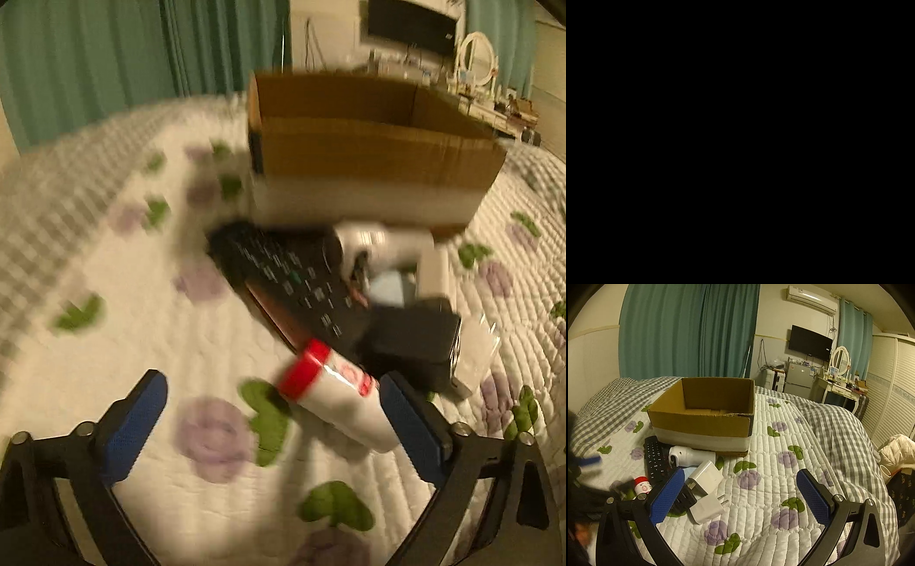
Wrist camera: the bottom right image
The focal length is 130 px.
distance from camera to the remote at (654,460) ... 9.0 in
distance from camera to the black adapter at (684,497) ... 6.9 in
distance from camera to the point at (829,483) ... 6.8 in
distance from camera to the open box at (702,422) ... 8.8 in
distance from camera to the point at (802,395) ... 68.2 in
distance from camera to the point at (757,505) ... 7.8 in
